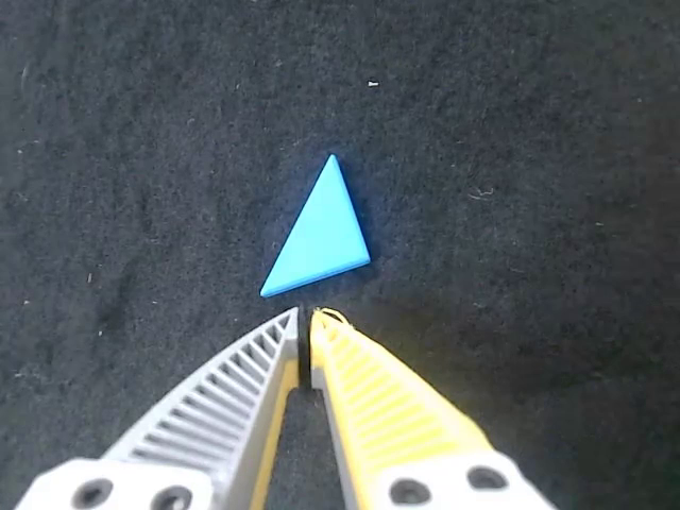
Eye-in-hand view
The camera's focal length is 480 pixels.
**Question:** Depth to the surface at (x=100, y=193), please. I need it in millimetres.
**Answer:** Roughly 163 millimetres from the viewpoint.

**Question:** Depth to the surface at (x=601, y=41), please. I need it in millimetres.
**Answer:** Roughly 142 millimetres from the viewpoint.

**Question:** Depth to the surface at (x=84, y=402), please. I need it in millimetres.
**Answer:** Roughly 153 millimetres from the viewpoint.

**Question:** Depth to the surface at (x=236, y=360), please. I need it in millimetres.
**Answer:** Roughly 108 millimetres from the viewpoint.

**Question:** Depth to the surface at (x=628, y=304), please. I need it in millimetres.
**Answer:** Roughly 130 millimetres from the viewpoint.

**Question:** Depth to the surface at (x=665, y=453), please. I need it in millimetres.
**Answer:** Roughly 123 millimetres from the viewpoint.

